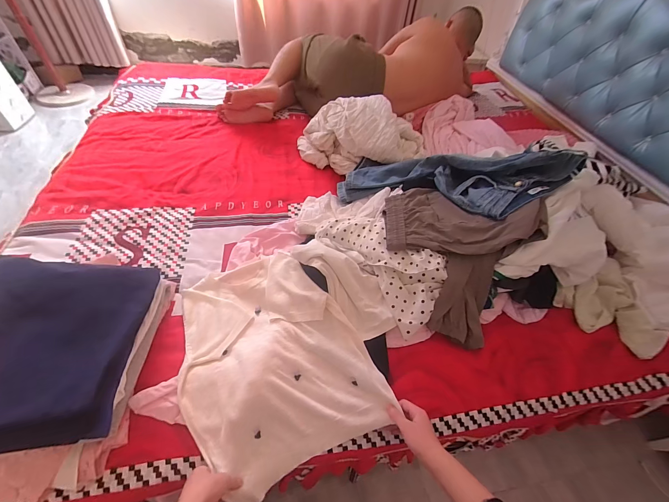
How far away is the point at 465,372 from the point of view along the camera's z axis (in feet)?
2.268

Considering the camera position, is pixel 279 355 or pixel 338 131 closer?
pixel 279 355

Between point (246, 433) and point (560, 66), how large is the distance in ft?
6.656

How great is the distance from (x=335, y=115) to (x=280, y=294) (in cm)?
73.7

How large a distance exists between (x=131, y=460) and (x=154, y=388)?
12.7 cm

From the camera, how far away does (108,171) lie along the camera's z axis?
3.302 feet

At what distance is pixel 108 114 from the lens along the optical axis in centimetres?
128.0

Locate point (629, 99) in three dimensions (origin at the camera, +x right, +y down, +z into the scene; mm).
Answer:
(1252, -641, 1251)

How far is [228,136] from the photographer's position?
1.240 metres

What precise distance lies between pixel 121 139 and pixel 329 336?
1.128 meters

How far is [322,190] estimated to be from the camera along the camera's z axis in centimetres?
107.9

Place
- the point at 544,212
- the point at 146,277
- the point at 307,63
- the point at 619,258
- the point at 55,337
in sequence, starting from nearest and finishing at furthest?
the point at 55,337
the point at 146,277
the point at 544,212
the point at 619,258
the point at 307,63

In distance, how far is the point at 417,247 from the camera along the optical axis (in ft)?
2.455

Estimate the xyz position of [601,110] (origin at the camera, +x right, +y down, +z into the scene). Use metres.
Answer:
(1.204, -0.633, 1.332)

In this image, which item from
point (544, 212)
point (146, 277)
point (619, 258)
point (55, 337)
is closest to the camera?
point (55, 337)

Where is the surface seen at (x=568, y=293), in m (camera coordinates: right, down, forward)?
(0.631, 0.114, 0.796)

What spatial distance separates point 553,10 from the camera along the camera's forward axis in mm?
1523

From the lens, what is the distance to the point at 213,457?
544mm

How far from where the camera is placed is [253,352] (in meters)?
0.632

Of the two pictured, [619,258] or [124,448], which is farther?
[619,258]

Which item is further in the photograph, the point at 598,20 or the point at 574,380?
the point at 598,20

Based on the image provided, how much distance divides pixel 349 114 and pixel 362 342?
2.634 ft

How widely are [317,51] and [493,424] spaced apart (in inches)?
57.77
